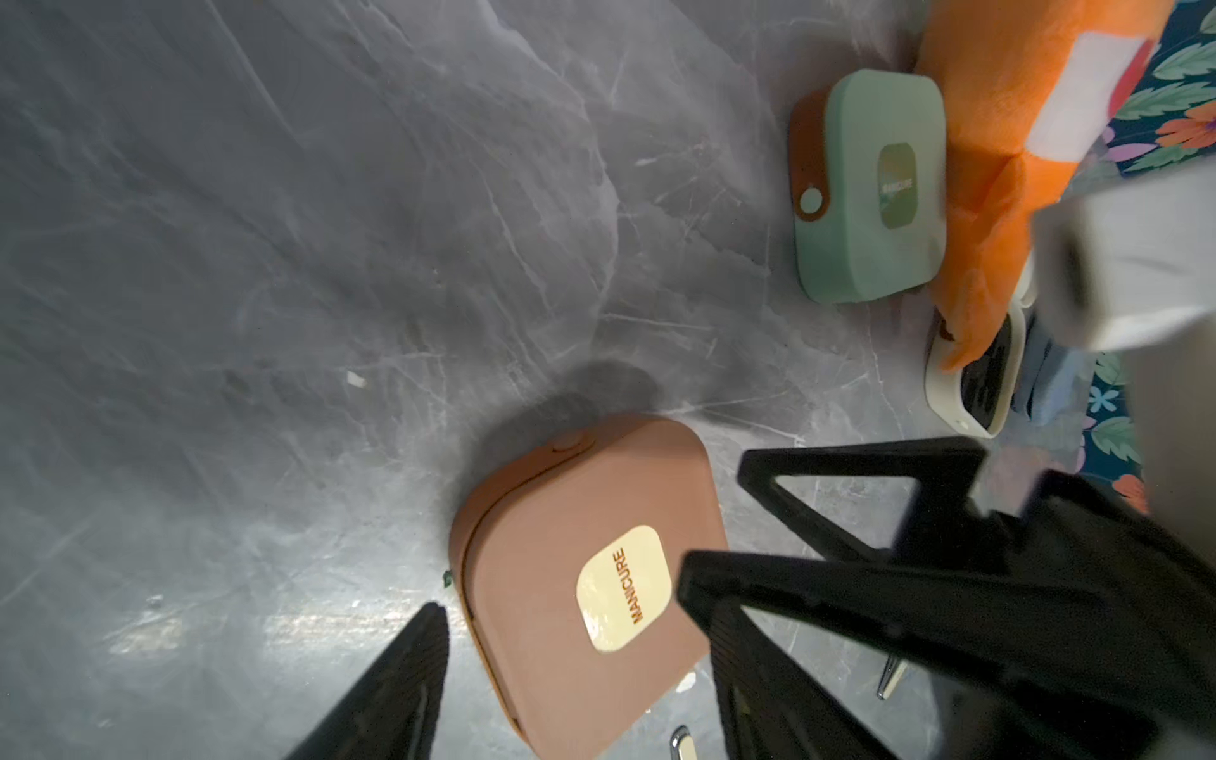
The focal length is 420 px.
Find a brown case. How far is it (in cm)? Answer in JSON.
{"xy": [591, 578], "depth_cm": 15.0}
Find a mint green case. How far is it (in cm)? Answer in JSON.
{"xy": [867, 183], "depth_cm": 21.7}
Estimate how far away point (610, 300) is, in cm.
18.0
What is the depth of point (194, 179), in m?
0.11
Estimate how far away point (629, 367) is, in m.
0.19
